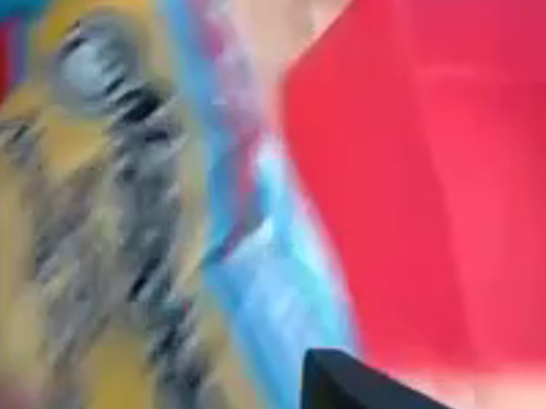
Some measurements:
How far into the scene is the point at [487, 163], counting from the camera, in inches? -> 14 inches, roughly.
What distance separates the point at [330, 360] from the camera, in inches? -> 4 inches from the camera.
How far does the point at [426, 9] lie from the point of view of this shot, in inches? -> The depth is 12 inches.
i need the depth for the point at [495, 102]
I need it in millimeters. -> Its depth is about 374 millimeters.
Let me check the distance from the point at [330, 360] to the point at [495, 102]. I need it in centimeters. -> Looks like 28 centimeters.
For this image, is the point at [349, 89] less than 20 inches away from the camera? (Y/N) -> Y
